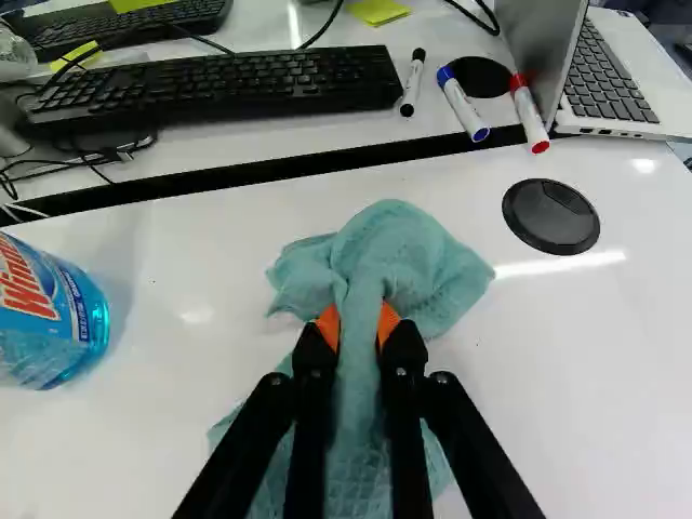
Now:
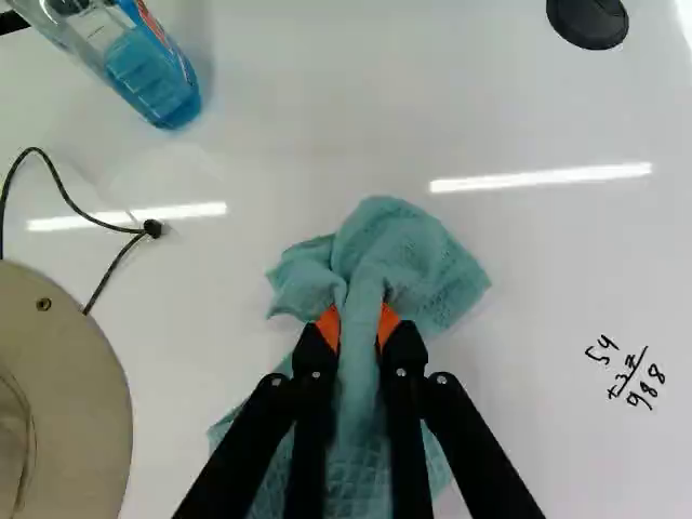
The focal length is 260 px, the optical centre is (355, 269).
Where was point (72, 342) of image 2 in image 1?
out of view
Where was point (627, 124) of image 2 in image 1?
[632, 347]
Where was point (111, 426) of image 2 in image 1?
out of view
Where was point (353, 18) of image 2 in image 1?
[296, 237]
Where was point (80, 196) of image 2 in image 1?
out of view
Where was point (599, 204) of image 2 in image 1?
[628, 475]
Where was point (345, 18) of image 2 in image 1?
[288, 237]
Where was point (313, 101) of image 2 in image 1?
[242, 339]
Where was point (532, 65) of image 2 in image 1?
[499, 280]
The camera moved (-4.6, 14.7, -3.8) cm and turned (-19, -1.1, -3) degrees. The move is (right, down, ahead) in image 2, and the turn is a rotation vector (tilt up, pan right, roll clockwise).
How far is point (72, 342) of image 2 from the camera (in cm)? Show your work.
Same point in image 1: out of view, so can't triangulate
Depth by eye ≈ 21.8 cm
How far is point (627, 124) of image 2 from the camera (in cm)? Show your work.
Same point in image 1: (632, 347)
Lens distortion: too large to triangulate
Depth by eye ≈ 24.3 cm
